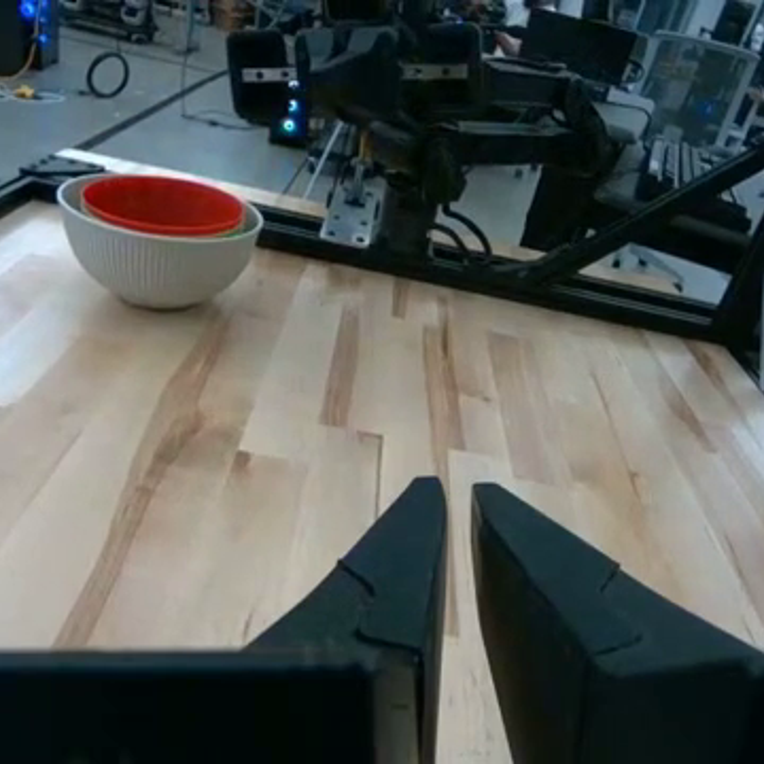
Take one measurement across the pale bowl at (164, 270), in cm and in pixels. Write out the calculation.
Real size ≈ 12.6 cm
Opposite edges: (66, 233), (246, 263)
Apparent size = √((246 - 66)² + (263 - 233)²) = 182 px
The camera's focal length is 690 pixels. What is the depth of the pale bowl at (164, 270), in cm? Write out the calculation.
Distance = focal length · real size / apparent size = 690 · 12.6 / 182 = 47.8 cm
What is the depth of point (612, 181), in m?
0.980
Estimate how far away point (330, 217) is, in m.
0.726
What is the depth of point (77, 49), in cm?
491.6
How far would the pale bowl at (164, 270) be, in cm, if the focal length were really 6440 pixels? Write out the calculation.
Distance = focal length · real size / apparent size = 6440 · 12.6 / 182 = 445.8 cm
